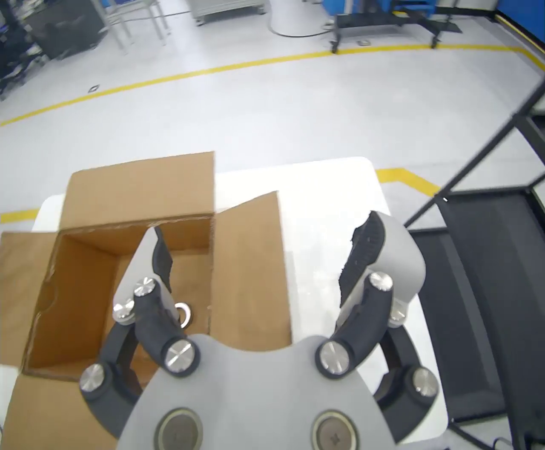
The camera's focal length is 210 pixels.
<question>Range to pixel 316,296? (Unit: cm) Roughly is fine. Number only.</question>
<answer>42</answer>
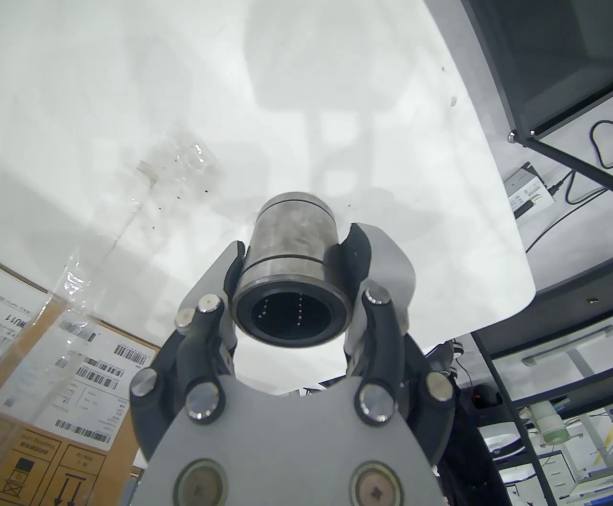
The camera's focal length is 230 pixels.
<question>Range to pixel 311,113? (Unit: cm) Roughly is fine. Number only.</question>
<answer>11</answer>
